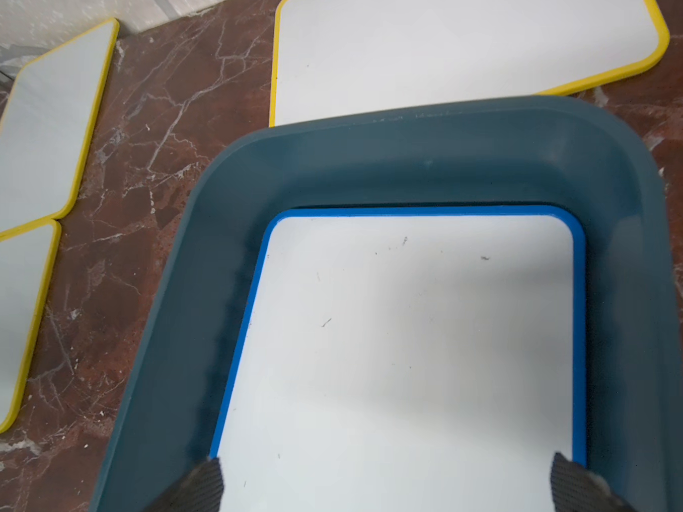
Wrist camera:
the storage box near column 162, row 302 side relative to gripper (left/right):
left
gripper advance to level with the storage box near column 162, row 302:
4.3 inches
